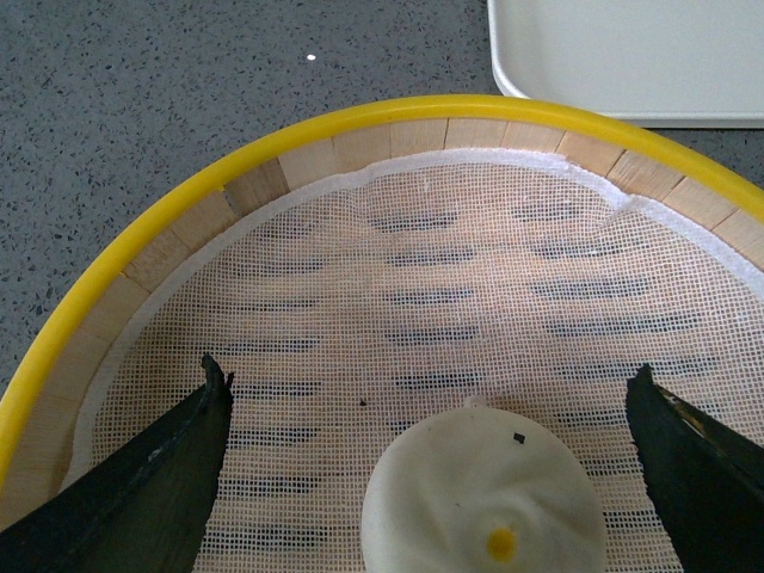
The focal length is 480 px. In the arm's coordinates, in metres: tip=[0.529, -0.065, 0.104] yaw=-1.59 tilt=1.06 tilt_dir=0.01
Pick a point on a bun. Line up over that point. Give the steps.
Bun: at (484, 503)
Going straight down, the gripper lands at: (420, 414)
Error right in the image ≈ 0.011 m
Error up in the image ≈ -0.020 m
Image right, in the arm's axes = (cos(yaw), sin(yaw)) = (cos(-1.59), sin(-1.59)) = (-0.019, -1.000)
Image up, in the arm's axes = (-sin(yaw), cos(yaw)) = (1.000, -0.019)
Move = error right * image right + error up * image up = 0.011 * (-0.019, -1.000) + (-0.020) * (1.000, -0.019) = (-0.020, -0.011) m
New position = tip + move = (0.529, -0.065) + (-0.020, -0.011) = (0.509, -0.076) m
Length of the move = sqrt((-0.020)^2 + (-0.011)^2) = 0.023 m
Already lined up (within 0.02 m)? 0.023 >= 0.02, so no
